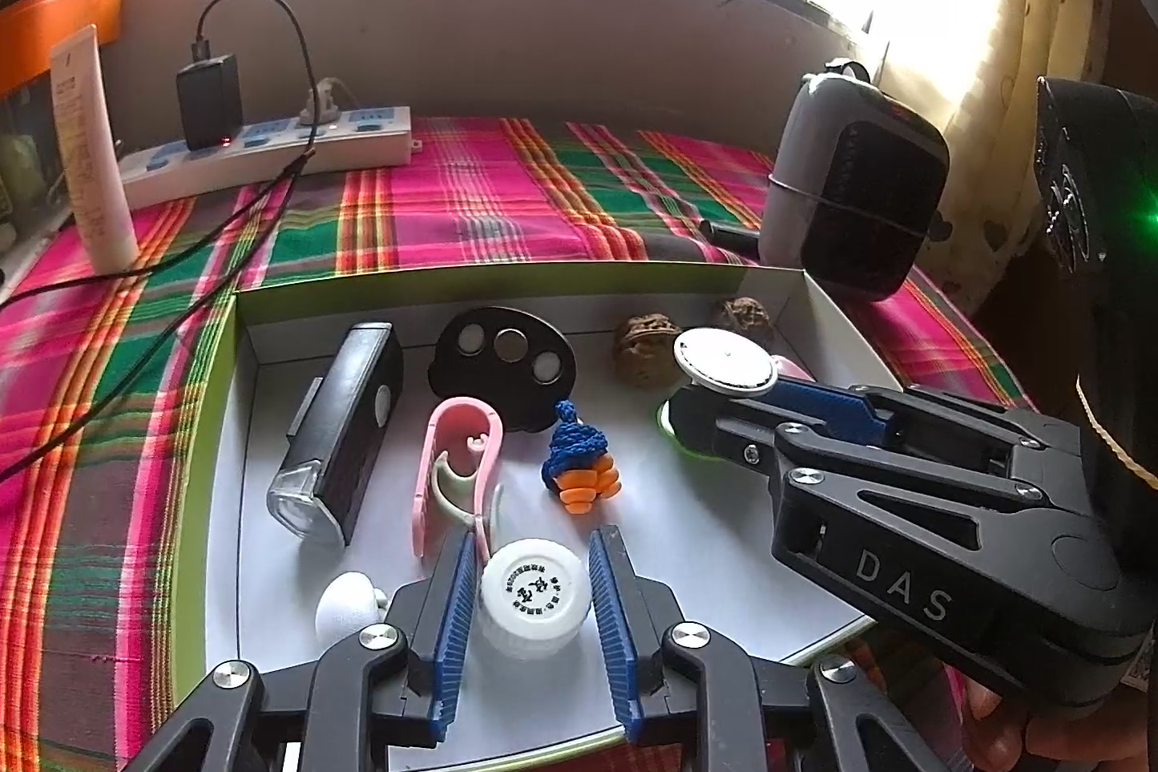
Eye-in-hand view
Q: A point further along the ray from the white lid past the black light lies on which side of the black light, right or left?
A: left
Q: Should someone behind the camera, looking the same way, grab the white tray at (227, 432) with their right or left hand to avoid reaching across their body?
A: left
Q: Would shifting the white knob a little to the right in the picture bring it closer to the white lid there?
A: yes
